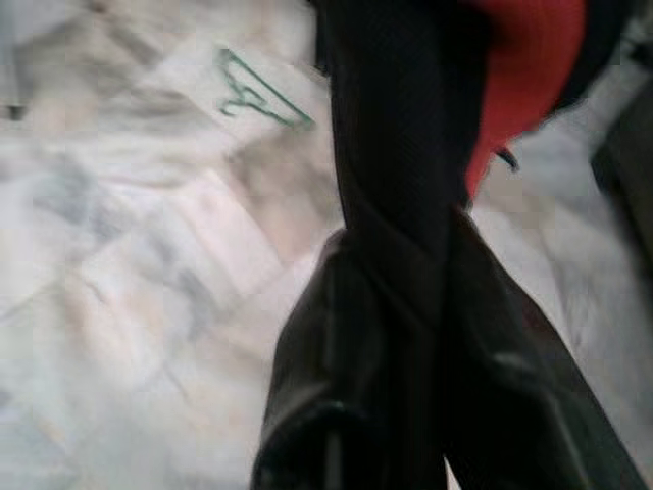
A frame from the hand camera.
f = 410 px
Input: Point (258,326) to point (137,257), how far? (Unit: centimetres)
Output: Looks like 29.2 cm.
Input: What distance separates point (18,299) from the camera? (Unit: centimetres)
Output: Approximately 78.9 cm.
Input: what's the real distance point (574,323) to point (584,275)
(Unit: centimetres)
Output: They're about 13.7 cm apart.
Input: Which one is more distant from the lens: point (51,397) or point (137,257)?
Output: Point (137,257) is the farther one.
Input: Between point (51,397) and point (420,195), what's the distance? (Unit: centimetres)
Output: Best guess: 87.2 cm.
